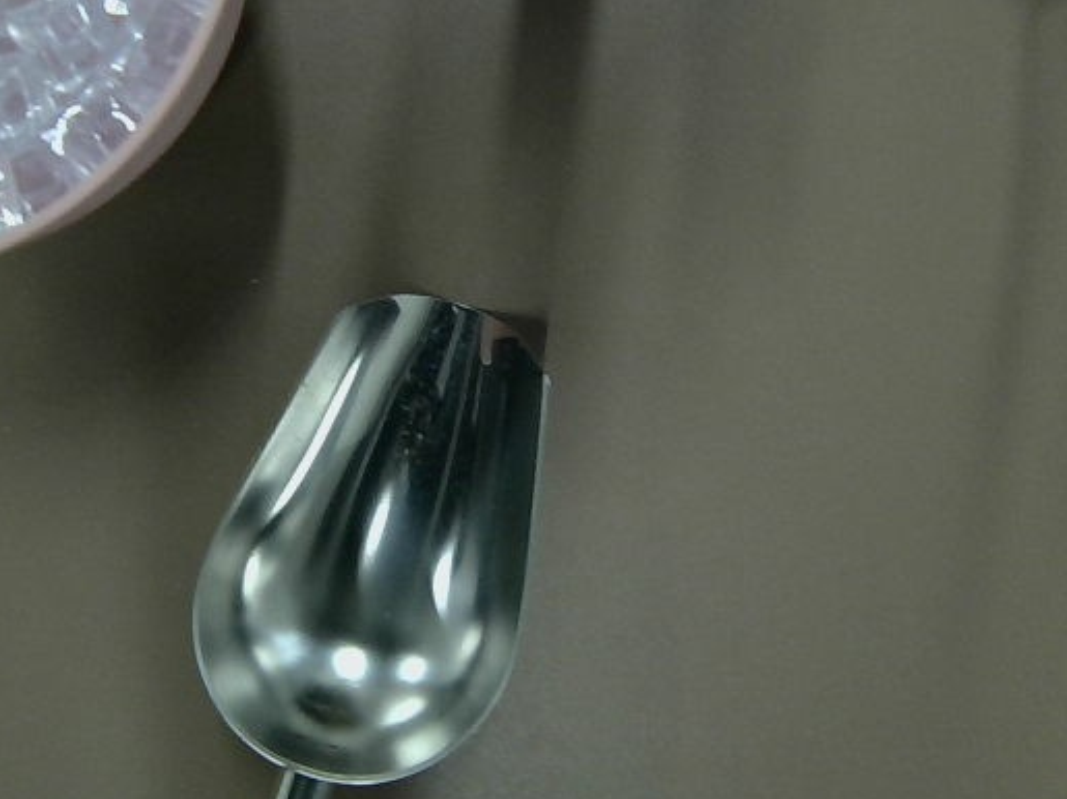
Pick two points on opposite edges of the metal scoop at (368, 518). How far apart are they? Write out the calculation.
Actual span: about 14.9 cm
Edge pixels: (337, 785), (395, 296)
Apparent span = sqrt((395 - 337)^2 + (785 - 296)^2) = 492 px
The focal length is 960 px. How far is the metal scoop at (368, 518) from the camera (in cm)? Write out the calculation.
Distance from the camera = focal length * actual span / apparent span = 960 * 14.9 / 492 = 29.1 cm
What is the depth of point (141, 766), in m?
0.333
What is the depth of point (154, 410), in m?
0.325
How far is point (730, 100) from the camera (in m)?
0.311
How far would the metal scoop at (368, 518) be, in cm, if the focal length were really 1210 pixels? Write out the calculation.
Distance from the camera = focal length * actual span / apparent span = 1210 * 14.9 / 492 = 36.6 cm
